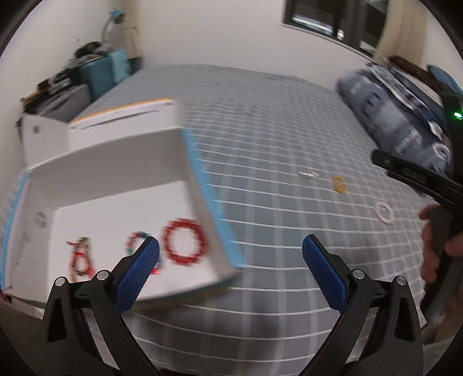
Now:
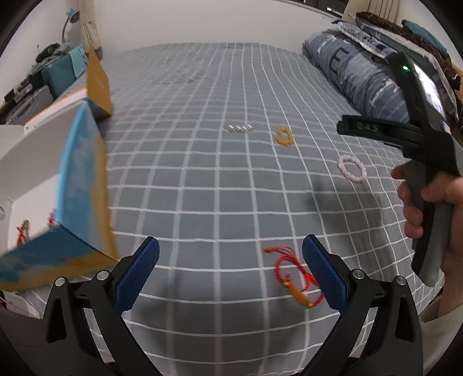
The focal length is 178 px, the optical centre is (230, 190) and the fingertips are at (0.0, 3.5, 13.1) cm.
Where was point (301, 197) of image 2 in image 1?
[354, 235]
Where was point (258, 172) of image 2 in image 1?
[327, 216]
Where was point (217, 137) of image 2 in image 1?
[291, 181]
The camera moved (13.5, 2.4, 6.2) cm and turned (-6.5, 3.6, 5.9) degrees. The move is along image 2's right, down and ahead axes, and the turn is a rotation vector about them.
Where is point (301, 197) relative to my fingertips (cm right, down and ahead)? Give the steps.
Match in image 1: (354, 235)
Lens distortion: too large to triangulate
Estimated depth ≈ 25.3 cm
Right of the camera ≈ 10.7 cm
Down from the camera ≈ 1.1 cm
Offset = (right, down, depth) − fingertips = (10.7, 1.1, 25.3) − (0.0, 3.5, 13.1) = (10.7, -2.4, 12.2) cm
Would the fingertips close on that exact spot? no
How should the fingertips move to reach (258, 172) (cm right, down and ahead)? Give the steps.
Match in image 1: (327, 216)
Lens distortion: too large to triangulate
Estimated depth ≈ 27.2 cm
Right of the camera = (x − centre x) × depth ÷ focal length = (258 − 230) × 27.2 ÷ 178 = 4.3 cm
Down from the camera = (y − centre y) × depth ÷ focal length = (172 − 190) × 27.2 ÷ 178 = -2.8 cm
Offset = (right, down, depth) − fingertips = (4.3, -2.8, 27.2) − (0.0, 3.5, 13.1) = (4.3, -6.3, 14.1) cm
Would the fingertips close on that exact spot? no
